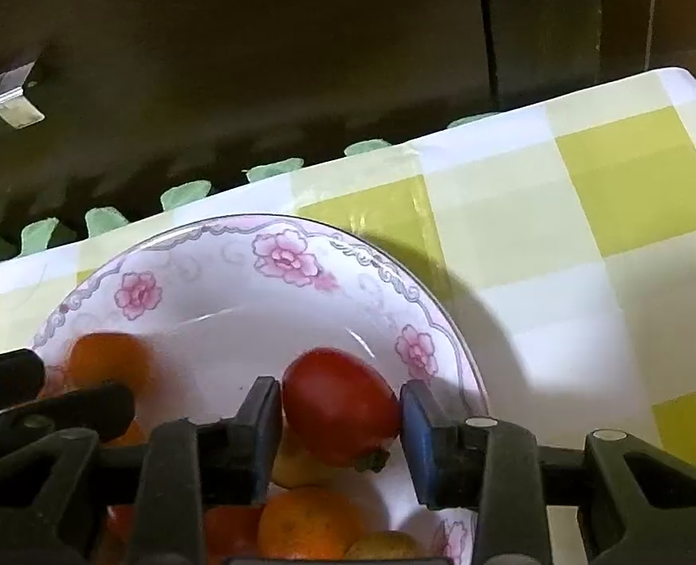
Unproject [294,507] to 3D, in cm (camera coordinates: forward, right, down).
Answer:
(15.9, -1.5, 6.3)

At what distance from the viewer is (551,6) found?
200 mm

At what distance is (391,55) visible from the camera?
0.222 metres

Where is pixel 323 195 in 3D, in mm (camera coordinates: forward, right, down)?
(244, -10, -36)

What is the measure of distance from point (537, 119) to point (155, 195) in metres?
0.182

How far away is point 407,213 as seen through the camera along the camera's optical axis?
0.230 metres

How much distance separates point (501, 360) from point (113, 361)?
13.6 centimetres

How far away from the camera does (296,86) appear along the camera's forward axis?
23.3 cm

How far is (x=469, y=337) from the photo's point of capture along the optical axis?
202mm

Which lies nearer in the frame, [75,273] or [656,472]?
[656,472]

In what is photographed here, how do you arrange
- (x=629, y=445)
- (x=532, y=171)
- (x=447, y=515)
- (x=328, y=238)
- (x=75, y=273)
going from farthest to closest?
(x=75, y=273), (x=532, y=171), (x=328, y=238), (x=447, y=515), (x=629, y=445)

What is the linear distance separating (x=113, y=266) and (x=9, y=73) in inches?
3.81

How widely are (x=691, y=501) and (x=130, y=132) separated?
0.816 ft

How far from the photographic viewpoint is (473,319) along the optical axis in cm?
20.5

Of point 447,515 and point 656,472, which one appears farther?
point 447,515

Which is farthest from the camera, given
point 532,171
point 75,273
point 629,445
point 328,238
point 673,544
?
point 75,273

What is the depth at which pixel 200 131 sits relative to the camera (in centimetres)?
25.0

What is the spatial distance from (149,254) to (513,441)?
167 mm

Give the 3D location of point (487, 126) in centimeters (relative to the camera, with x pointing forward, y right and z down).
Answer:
(23.6, 5.8, -6.4)

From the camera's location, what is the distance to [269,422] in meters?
0.120

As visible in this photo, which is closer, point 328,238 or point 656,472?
point 656,472

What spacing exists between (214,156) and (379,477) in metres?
0.163

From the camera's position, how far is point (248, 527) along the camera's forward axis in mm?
164
